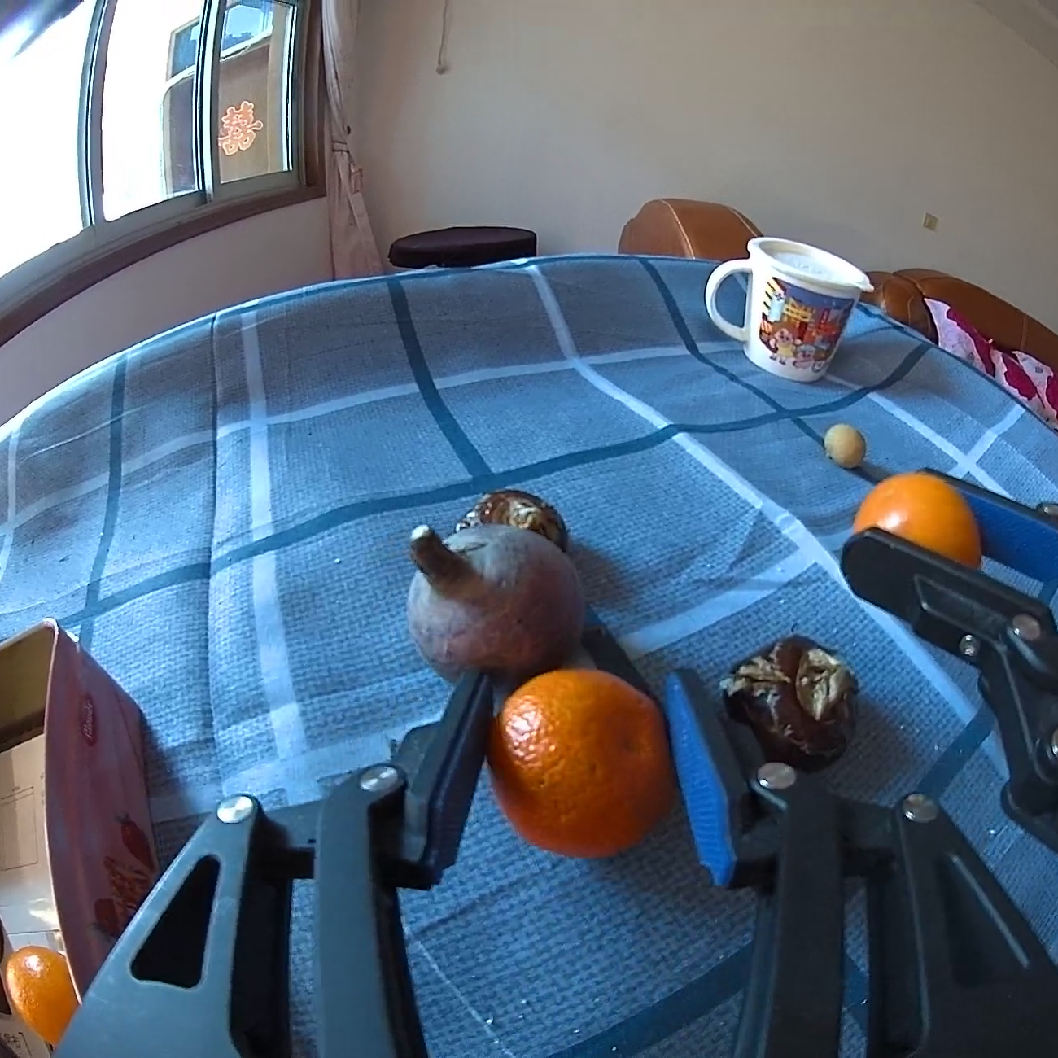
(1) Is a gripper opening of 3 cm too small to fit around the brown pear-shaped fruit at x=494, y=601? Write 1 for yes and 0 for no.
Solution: 1
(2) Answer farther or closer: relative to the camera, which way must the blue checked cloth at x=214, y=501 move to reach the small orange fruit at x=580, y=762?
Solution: closer
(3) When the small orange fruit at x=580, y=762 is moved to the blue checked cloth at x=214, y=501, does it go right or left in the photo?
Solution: left
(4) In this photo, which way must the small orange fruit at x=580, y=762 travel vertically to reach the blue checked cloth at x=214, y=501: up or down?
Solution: up
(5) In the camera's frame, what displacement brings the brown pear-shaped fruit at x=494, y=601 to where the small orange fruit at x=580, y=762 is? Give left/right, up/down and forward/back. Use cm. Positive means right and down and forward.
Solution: (+2.1, +3.0, -2.8)
